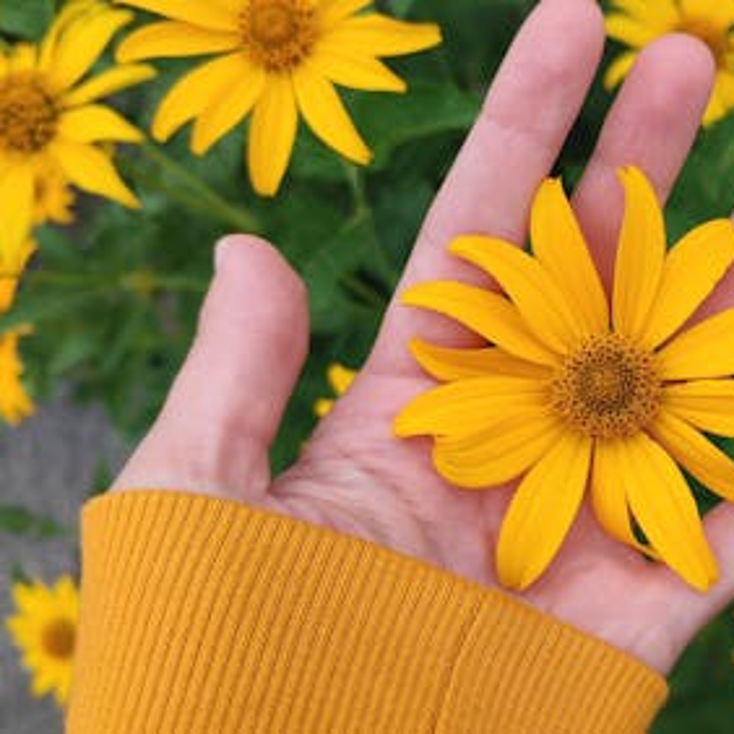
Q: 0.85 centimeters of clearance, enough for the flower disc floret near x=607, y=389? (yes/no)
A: no
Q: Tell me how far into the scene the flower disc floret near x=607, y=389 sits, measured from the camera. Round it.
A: 38 centimeters
